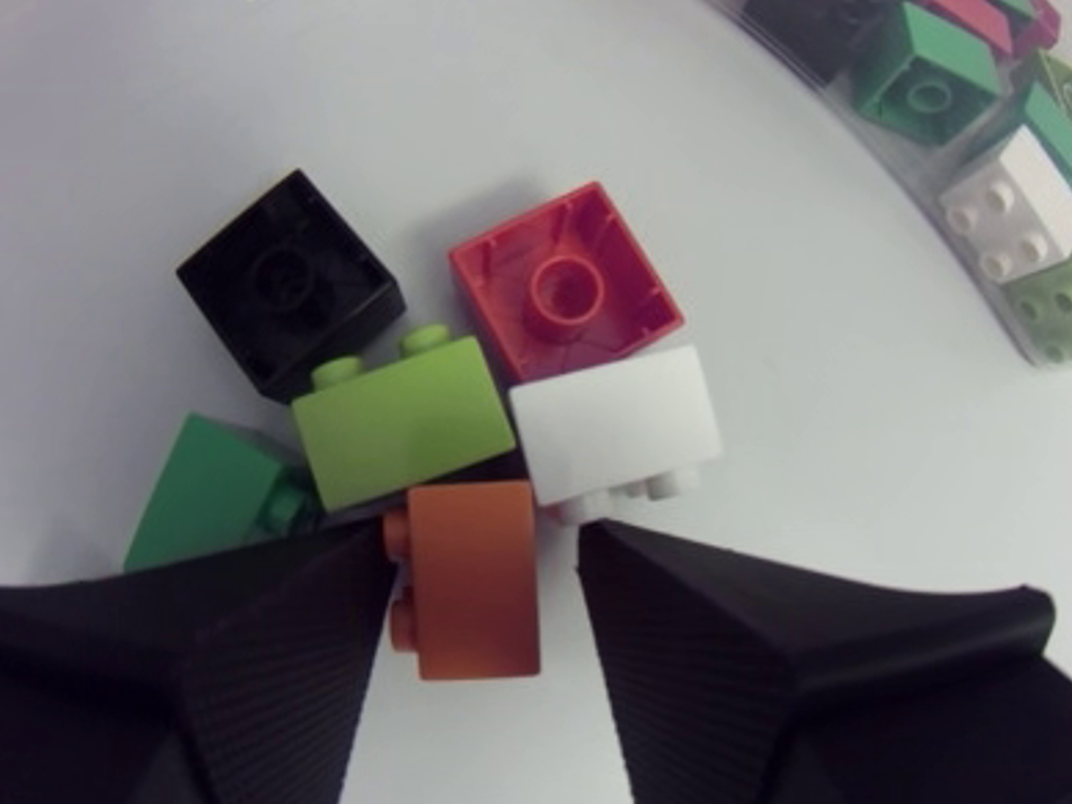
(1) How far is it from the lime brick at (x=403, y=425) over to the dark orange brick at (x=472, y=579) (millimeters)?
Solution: My estimate is 39 millimeters.
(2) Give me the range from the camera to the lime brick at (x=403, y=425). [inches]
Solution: The lime brick at (x=403, y=425) sits about 3.8 inches away.
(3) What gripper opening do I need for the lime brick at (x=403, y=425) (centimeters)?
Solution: Around 2.0 centimeters across.
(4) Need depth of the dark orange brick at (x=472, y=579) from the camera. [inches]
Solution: It's 4.6 inches away.
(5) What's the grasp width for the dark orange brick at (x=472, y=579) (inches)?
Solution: About 1.0 inches across.
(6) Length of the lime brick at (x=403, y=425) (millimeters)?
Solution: 31 millimeters, roughly.
